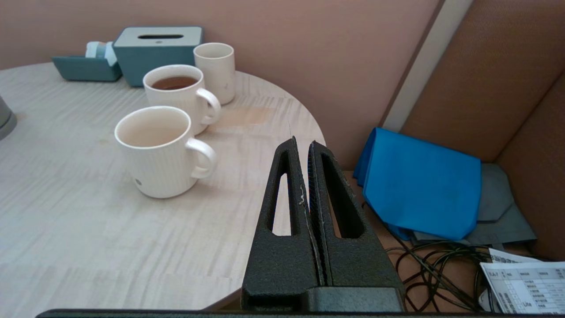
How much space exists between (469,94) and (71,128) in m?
0.807

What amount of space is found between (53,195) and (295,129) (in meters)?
0.352

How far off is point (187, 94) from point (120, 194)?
166 millimetres

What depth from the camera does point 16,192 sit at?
35.4cm

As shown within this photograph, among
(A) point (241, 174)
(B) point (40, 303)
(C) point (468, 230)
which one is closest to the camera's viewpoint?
(B) point (40, 303)

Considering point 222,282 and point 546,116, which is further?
point 546,116

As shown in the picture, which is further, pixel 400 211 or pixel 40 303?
pixel 400 211

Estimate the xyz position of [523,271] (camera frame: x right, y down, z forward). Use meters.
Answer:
(0.461, 0.213, 0.539)

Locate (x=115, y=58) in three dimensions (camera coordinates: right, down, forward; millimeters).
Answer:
(-335, -204, 568)

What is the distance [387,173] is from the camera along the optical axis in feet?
2.195

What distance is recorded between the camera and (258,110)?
53.4 centimetres

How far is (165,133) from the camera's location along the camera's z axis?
1.267 feet

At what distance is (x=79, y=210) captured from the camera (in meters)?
0.339

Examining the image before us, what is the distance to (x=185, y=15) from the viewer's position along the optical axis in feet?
2.013

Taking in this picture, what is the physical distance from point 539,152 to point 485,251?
25.7 centimetres

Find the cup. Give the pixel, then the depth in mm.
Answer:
(159, 153), 317 mm

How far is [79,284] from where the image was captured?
0.279 metres

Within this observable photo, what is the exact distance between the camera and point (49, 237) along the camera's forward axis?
12.35 inches
